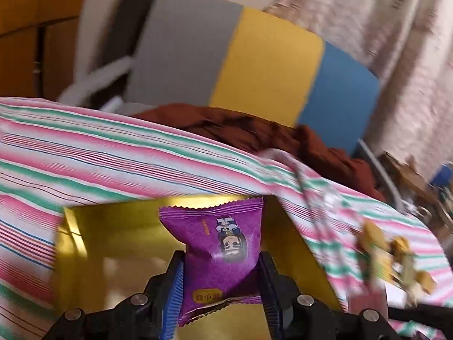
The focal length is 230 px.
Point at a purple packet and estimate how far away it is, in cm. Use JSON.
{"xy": [221, 237], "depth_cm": 11.0}
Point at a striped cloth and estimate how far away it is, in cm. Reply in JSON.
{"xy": [92, 150], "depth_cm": 33.8}
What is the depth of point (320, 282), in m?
0.242
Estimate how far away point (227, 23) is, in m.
0.720
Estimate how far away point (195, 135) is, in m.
0.456
